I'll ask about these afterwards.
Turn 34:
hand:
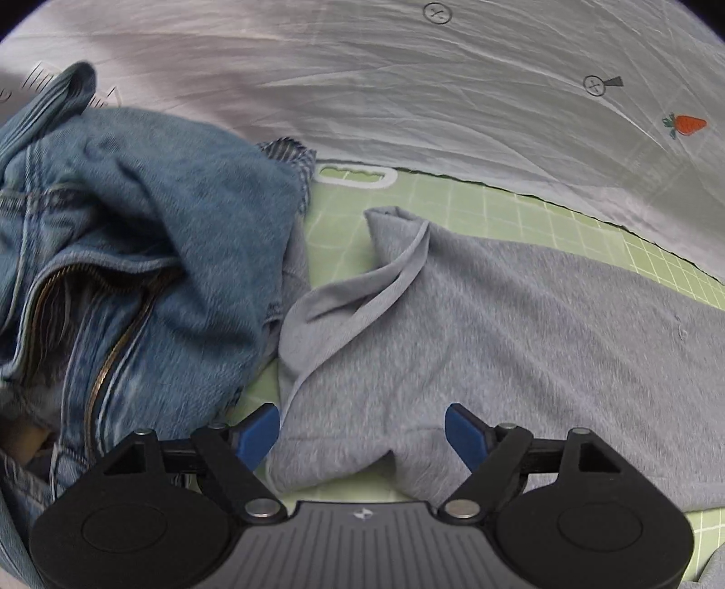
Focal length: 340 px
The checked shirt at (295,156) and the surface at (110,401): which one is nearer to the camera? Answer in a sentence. Checking the checked shirt at (295,156) against the surface at (110,401), the one with less depth is the surface at (110,401).
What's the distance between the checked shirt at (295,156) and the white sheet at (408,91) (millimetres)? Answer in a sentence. The segment joining the checked shirt at (295,156) and the white sheet at (408,91) has a length of 148 mm.
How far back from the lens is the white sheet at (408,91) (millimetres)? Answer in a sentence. Looking through the camera, the white sheet at (408,91) is about 307 mm away.
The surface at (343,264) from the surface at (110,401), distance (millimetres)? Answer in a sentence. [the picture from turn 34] Going straight from the surface at (343,264) to the surface at (110,401) covers 195 mm.
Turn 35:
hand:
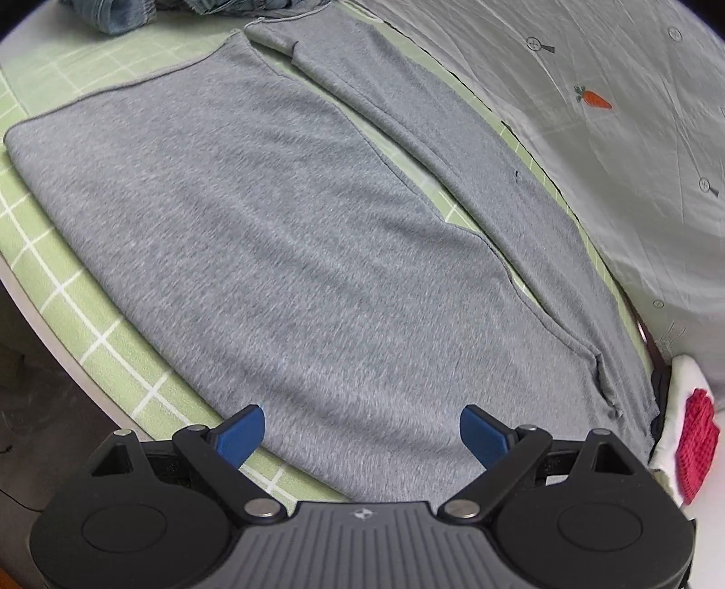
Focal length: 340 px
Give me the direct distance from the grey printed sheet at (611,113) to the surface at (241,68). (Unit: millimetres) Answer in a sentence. distance from the grey printed sheet at (611,113) to the surface at (241,68) is roughly 605 mm
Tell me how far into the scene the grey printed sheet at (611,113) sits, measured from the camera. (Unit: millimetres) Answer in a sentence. The grey printed sheet at (611,113) has a depth from the camera of 387 mm.
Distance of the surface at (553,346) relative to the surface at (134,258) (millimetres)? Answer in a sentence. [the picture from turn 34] The distance of the surface at (134,258) from the surface at (553,346) is about 251 mm.
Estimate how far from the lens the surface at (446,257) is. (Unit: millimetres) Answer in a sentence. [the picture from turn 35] The depth of the surface at (446,257) is 261 mm.
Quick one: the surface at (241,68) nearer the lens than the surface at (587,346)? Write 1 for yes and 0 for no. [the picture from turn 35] 1
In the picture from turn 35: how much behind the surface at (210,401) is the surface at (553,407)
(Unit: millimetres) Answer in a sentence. Compared with the surface at (210,401), the surface at (553,407) is farther from the lens by 149 mm.
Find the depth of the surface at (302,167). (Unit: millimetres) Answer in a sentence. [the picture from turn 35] Seen from the camera, the surface at (302,167) lies at a depth of 216 mm.
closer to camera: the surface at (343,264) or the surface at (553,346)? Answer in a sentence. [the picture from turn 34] Of the surface at (343,264) and the surface at (553,346), the lower depth value goes to the surface at (553,346).
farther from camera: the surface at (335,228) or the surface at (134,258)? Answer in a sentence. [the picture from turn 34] Of the surface at (335,228) and the surface at (134,258), the one sitting further away is the surface at (335,228).
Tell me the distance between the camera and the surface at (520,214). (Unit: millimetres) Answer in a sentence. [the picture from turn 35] From where the picture was taken, the surface at (520,214) is about 384 mm away.
